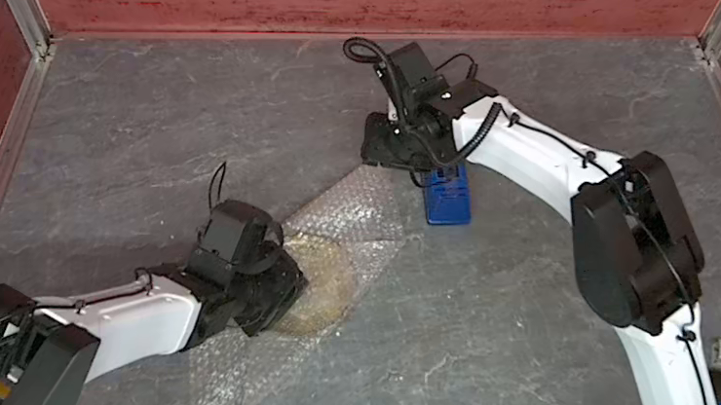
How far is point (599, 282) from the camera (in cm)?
59.7
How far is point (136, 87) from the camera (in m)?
1.174
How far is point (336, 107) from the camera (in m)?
1.143
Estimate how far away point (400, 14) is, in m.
1.233
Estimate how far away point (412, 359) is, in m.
0.883
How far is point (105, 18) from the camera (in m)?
1.242
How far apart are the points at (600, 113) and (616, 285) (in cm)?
62.2
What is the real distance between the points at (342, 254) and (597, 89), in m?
0.530
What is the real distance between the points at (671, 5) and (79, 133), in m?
1.010
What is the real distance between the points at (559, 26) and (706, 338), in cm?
56.7
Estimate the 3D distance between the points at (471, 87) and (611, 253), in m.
0.257
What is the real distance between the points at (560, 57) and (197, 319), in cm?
80.8
